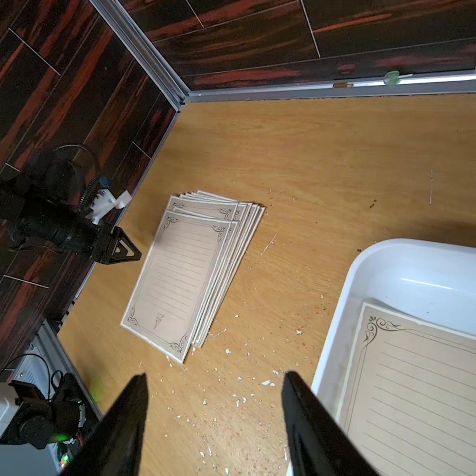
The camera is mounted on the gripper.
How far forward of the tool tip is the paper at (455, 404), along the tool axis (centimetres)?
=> 10.8
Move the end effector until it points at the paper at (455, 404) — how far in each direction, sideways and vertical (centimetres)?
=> right 24.6 / down 17.2
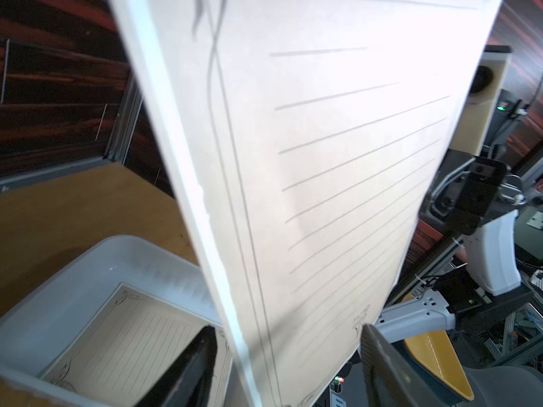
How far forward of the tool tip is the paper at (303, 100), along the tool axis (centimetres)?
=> 0.7
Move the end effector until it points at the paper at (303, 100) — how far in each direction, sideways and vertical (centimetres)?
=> right 0.6 / up 8.4
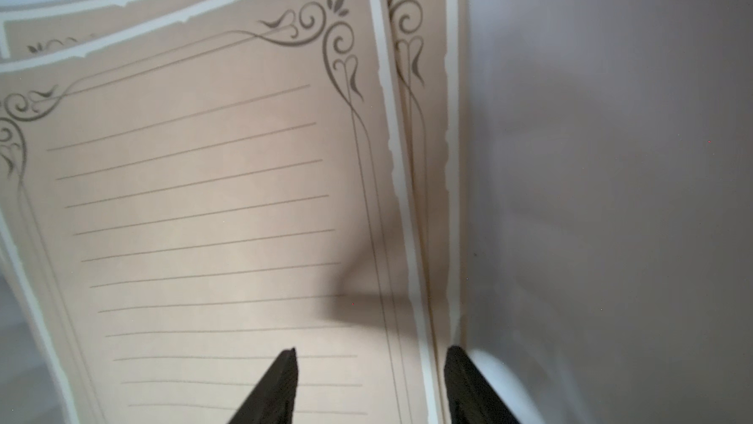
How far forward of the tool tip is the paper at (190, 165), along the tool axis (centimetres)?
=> 4.1
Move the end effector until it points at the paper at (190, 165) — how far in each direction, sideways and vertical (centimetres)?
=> left 6.8 / up 5.1
